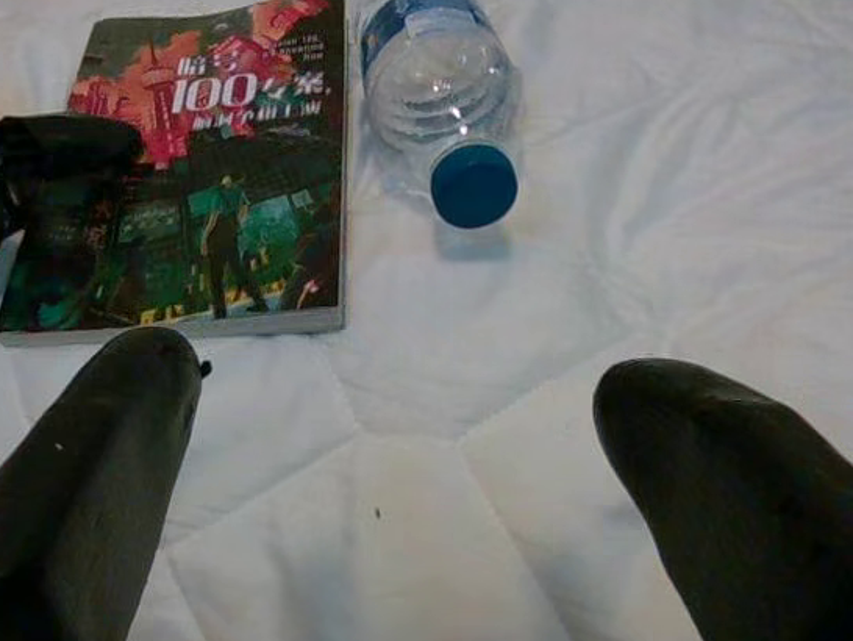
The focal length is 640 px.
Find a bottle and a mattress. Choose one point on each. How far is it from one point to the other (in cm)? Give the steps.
Bottle: pixel (441, 78), depth ≈ 26.5 cm
Mattress: pixel (403, 524), depth ≈ 22.6 cm
Offset across the image ≈ 17.5 cm
Depth offset = 26.5 - 22.6 = 3.9 cm
Straight-line distance = √(offset across the image² + depth offset²) = √(17.5² + 3.9²) = 17.9 cm
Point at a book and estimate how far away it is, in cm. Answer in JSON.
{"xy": [219, 236], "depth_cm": 27.4}
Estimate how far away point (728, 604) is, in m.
0.075
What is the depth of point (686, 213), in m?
0.271
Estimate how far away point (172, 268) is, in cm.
27.0
